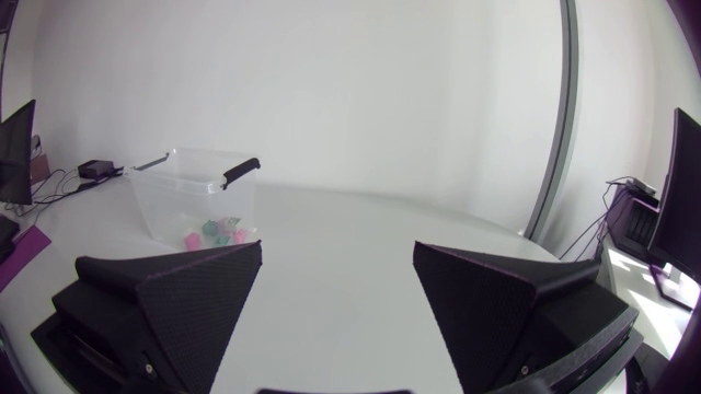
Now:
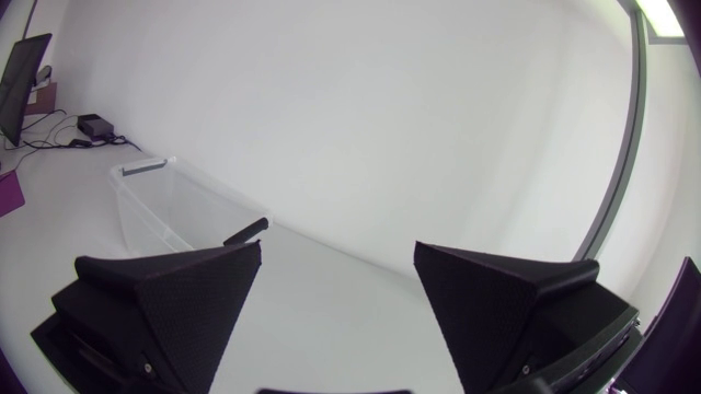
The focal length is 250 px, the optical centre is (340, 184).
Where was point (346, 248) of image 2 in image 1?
[343, 188]
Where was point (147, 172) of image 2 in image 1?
[155, 165]
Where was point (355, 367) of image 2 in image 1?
[369, 272]
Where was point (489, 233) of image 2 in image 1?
[467, 136]
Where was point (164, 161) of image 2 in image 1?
[166, 154]
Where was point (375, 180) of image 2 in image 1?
[346, 118]
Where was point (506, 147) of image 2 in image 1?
[452, 55]
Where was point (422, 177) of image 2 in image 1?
[385, 103]
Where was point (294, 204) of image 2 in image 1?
[285, 163]
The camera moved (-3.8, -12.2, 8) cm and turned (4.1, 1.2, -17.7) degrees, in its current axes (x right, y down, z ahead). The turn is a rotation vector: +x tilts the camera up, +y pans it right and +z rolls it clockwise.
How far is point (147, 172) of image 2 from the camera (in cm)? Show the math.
Same point in image 1: (155, 165)
Lens distortion: too large to triangulate
Estimated depth ≈ 38.9 cm
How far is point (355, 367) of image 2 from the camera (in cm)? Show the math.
Same point in image 1: (369, 272)
Lens distortion: too large to triangulate
Estimated depth ≈ 35.9 cm
